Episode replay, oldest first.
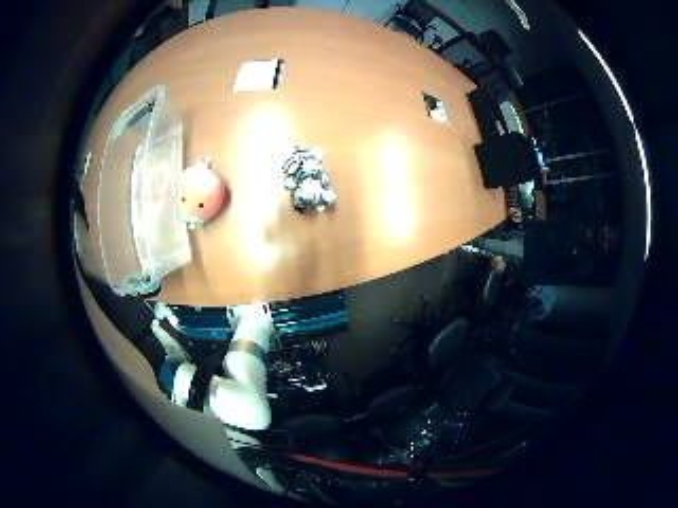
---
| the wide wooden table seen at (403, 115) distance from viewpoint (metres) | 0.552 |
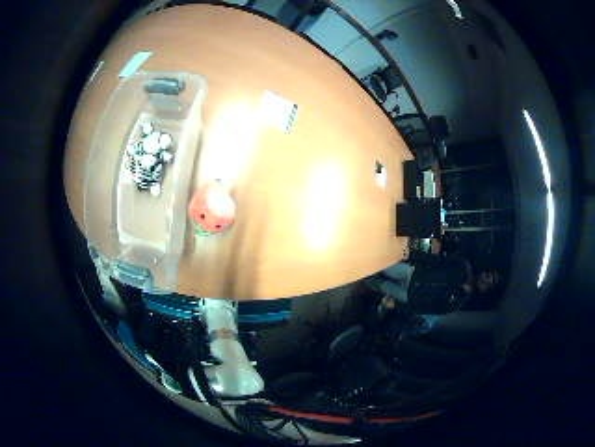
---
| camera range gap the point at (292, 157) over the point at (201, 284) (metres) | 0.229 |
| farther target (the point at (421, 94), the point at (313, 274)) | point at (421, 94) |
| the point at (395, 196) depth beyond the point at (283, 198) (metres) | 0.586 |
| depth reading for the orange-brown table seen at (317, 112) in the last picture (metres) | 0.611 |
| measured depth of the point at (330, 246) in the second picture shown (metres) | 0.601 |
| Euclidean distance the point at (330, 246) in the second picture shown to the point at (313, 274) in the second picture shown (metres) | 0.143 |
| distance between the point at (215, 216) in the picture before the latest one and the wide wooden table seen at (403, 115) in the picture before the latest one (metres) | 0.719 |
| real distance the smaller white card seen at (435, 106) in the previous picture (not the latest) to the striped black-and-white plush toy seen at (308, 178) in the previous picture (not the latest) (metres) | 0.746 |
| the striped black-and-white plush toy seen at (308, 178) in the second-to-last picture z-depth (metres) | 0.360 |
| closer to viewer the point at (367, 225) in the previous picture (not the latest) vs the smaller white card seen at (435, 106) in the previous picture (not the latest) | point at (367, 225) in the previous picture (not the latest) |
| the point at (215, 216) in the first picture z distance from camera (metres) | 0.310 |
